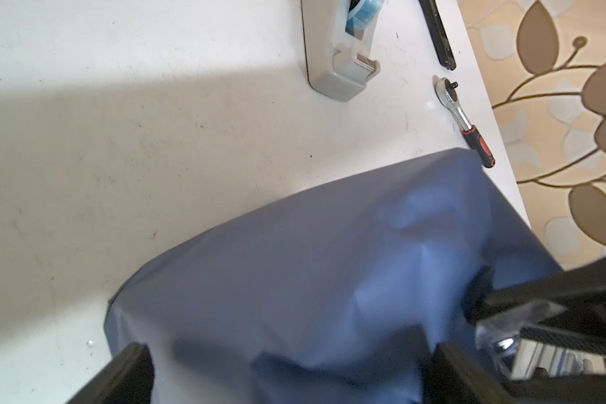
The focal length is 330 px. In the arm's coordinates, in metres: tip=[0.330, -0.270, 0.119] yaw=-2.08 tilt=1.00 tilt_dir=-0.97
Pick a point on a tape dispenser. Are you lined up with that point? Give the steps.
Tape dispenser: at (336, 22)
Spot straight below the gripper: (176, 344)
Error right in the image ≈ 0.085 m
Error up in the image ≈ 0.221 m
Image right, in the arm's axes = (cos(yaw), sin(yaw)) = (cos(-2.08), sin(-2.08)) = (-0.487, -0.873)
Image up, in the arm's axes = (-sin(yaw), cos(yaw)) = (0.873, -0.487)
Move = error right × image right + error up × image up = 0.085 × (-0.487, -0.873) + 0.221 × (0.873, -0.487) = (0.152, -0.182) m
Goal = tip + move = (0.330, -0.270) + (0.152, -0.182) = (0.482, -0.452) m
Distance to move = √(0.152² + (-0.182)²) = 0.237 m
Lined up (within 0.02 m)? 0.237 ≥ 0.02, so no
